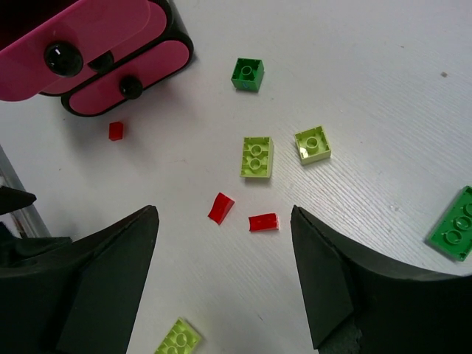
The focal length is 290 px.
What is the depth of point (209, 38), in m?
0.411
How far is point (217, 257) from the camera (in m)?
0.327
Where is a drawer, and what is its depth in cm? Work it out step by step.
Position in the image: (96, 97)
Opposite edges: (69, 111), (191, 45)
Size in pixels = √((191 - 69)² + (111 - 45)²) = 139 px
Actual size ≈ 19.2 cm
Depth = focal length × actual size / size in pixels = 290 × 19.2 / 139 = 40.1 cm
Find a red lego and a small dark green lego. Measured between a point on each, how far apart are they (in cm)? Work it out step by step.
Red lego: at (223, 204), depth ≈ 32.9 cm
Small dark green lego: at (248, 73), depth ≈ 35.2 cm
Difference in the image plane ≈ 16.1 cm
Depth difference = 35.2 - 32.9 = 2.3 cm
Distance = √(difference in the image plane² + depth difference²) = √(16.1² + 2.3²) = 16.3 cm
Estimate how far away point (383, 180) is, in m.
0.300
